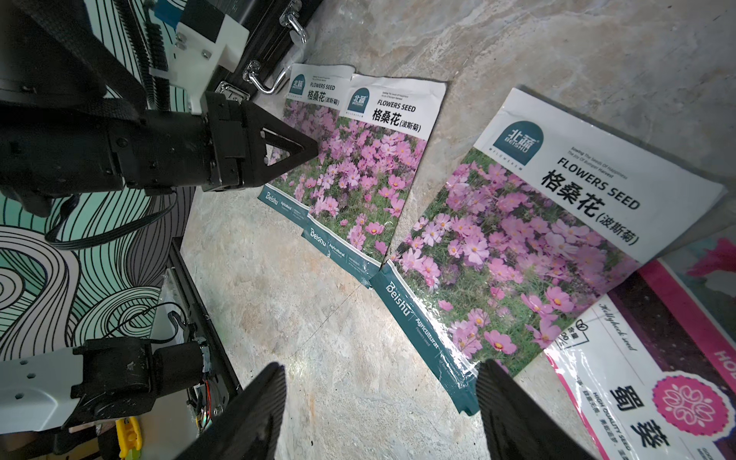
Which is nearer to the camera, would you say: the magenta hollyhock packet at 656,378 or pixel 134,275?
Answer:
The magenta hollyhock packet at 656,378.
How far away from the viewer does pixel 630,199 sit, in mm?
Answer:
Approximately 134 mm.
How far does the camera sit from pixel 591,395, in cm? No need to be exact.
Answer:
Approximately 13 cm.
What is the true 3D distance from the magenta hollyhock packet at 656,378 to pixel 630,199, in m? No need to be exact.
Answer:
Approximately 0.08 m.
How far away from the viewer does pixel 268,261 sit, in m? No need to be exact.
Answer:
Approximately 0.33 m.
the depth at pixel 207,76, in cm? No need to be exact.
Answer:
Approximately 22 cm.
